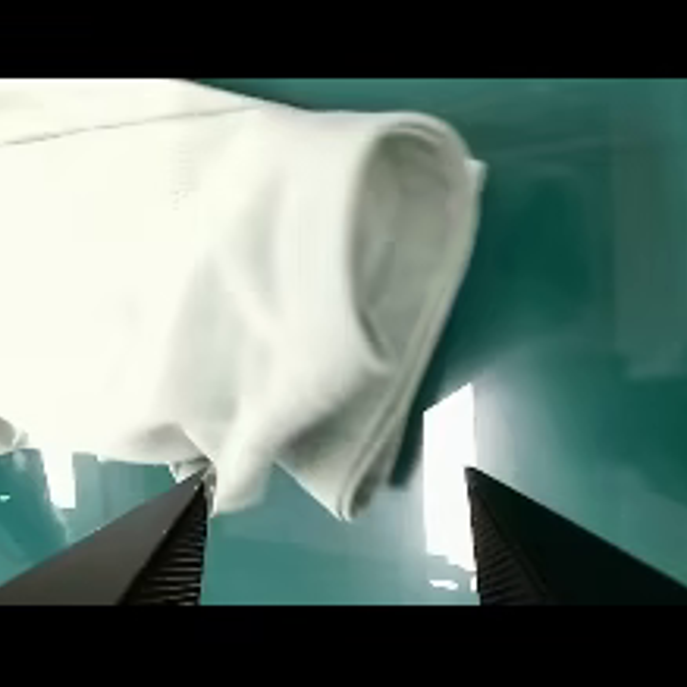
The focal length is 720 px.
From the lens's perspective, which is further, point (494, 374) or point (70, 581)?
point (494, 374)

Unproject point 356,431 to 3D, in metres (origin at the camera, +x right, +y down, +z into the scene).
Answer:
(0.004, 0.031, 0.253)

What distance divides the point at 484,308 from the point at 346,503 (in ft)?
0.281

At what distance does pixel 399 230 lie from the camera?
0.777ft

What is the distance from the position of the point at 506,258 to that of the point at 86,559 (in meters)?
0.166

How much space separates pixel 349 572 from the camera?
0.275 m

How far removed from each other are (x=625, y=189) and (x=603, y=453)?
0.079 meters

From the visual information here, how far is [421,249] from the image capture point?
0.777 ft

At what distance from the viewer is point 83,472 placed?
34.4cm

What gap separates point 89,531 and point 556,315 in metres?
0.246

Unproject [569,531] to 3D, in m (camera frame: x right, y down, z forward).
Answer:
(0.040, 0.033, 0.128)

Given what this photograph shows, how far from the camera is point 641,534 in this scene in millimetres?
224

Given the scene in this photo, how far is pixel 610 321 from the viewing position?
0.222 metres

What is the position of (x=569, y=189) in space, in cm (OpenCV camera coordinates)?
(6.8, -4.6, 22.5)

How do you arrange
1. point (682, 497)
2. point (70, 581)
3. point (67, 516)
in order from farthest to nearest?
point (67, 516) > point (682, 497) > point (70, 581)

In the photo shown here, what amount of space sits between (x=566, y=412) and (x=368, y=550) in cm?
9.2

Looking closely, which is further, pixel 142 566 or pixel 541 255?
pixel 541 255

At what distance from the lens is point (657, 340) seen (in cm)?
21.7

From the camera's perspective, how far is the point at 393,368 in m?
0.243

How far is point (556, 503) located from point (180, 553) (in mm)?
141

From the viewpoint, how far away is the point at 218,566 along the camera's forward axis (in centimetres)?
31.0

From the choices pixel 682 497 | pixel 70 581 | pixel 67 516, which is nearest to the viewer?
pixel 70 581

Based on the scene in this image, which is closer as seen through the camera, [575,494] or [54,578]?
[54,578]
